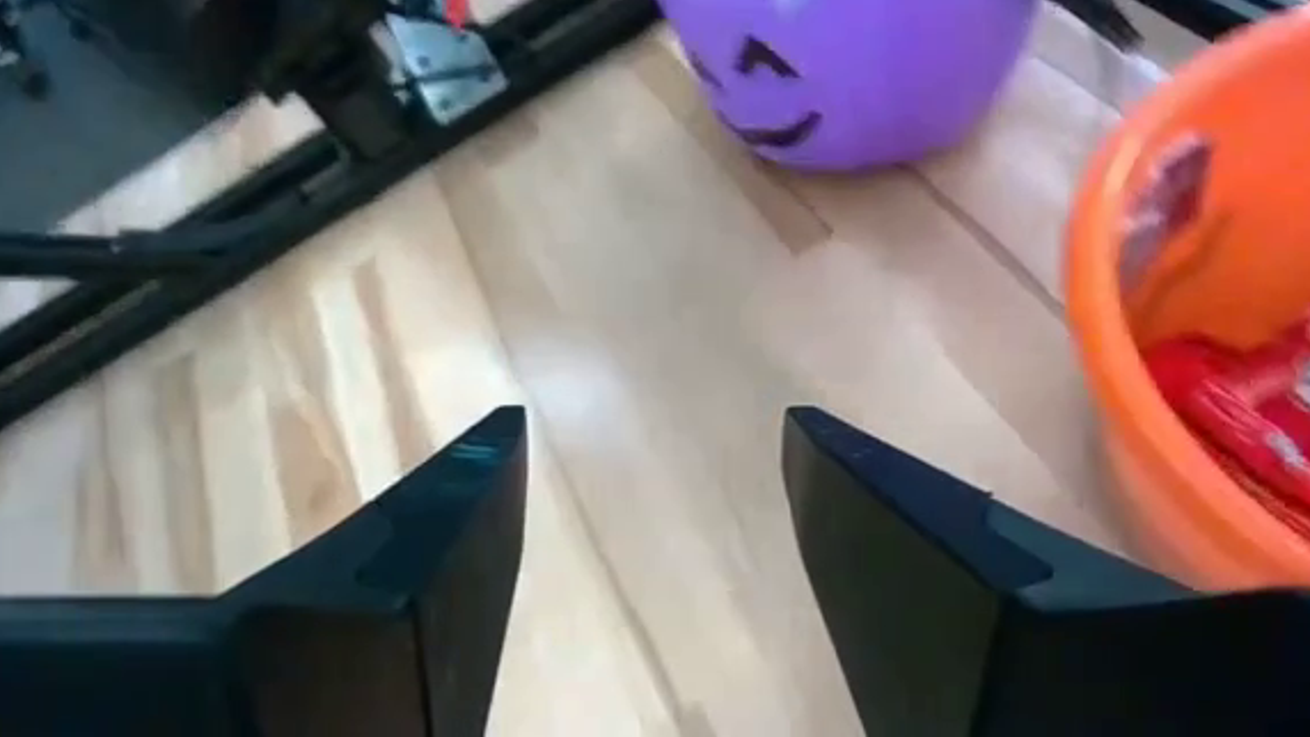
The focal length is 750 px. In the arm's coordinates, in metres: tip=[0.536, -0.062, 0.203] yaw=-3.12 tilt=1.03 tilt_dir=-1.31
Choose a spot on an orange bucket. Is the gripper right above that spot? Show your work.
Orange bucket: pixel (1240, 271)
Where the gripper would land: (841, 682)
Error right in the picture ≈ 0.147 m
Error up in the picture ≈ 0.098 m
Picture right, in the arm's axes = (cos(yaw), sin(yaw)) = (cos(-3.12), sin(-3.12)) = (-1.000, -0.022)
Picture up, in the arm's axes = (-sin(yaw), cos(yaw)) = (0.022, -1.000)
Move = error right × picture right + error up × picture up = 0.147 × (-1.000, -0.022) + 0.098 × (0.022, -1.000) = (-0.145, -0.101) m
New position = tip + move = (0.536, -0.062) + (-0.145, -0.101) = (0.391, -0.163) m
Distance to move = √((-0.145)² + (-0.101)²) = 0.177 m
Lined up (within 0.02 m)? 0.177 ≥ 0.02, so no
